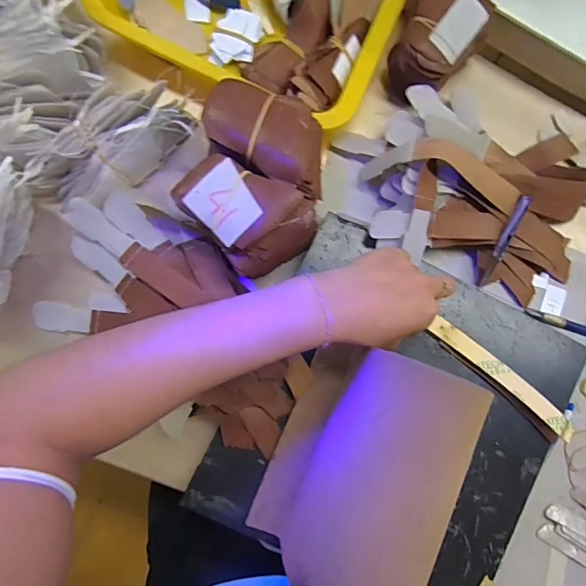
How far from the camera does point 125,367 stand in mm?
260

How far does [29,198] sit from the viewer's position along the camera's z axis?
0.428m

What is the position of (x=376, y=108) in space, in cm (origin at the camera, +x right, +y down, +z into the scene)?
(9.0, -18.7, 45.7)

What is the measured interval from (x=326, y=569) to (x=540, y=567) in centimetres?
27.6

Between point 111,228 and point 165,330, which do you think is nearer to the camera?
point 165,330

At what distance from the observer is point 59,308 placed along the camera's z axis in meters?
0.428

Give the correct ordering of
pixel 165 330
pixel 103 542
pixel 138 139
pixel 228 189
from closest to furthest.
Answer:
pixel 165 330 → pixel 228 189 → pixel 138 139 → pixel 103 542

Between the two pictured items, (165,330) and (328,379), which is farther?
(328,379)

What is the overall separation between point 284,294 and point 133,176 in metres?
0.208

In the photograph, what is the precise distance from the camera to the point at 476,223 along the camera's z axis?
1.314ft

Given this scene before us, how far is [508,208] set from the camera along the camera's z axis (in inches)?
15.70

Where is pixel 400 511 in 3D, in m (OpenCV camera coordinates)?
(0.071, 0.145, 0.256)

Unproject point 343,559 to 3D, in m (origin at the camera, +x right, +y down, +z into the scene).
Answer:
(0.034, 0.179, 0.261)

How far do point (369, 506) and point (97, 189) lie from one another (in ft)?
1.108

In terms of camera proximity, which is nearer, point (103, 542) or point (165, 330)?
point (165, 330)

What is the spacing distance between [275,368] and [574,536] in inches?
14.02

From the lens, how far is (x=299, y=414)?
37.5 cm

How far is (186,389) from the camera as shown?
0.277 m

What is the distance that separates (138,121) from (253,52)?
14.1 centimetres

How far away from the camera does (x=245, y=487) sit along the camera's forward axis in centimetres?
37.8

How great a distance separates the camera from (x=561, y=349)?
386 millimetres

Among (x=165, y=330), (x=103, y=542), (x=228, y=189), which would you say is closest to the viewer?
(x=165, y=330)

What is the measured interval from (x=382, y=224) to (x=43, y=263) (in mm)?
311
